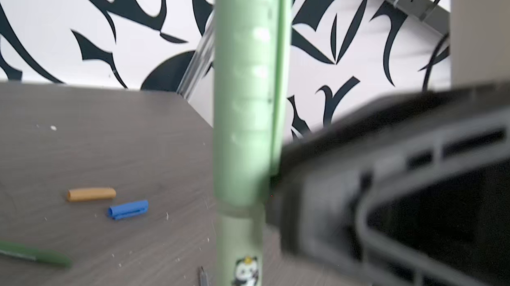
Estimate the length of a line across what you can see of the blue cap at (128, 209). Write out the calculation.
Physical size: about 5.6 cm
Opposite edges: (108, 214), (148, 206)
Apparent size = sqrt((148 - 108)^2 + (214 - 206)^2) = 41 px
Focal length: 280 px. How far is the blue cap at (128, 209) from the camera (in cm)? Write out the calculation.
Depth = focal length * physical size / apparent size = 280 * 5.6 / 41 = 38.2 cm
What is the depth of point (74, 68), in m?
0.537
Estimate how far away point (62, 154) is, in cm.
39.1
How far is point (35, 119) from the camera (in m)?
0.409
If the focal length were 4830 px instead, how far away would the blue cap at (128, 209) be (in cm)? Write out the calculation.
Depth = focal length * physical size / apparent size = 4830 * 5.6 / 41 = 659.7 cm
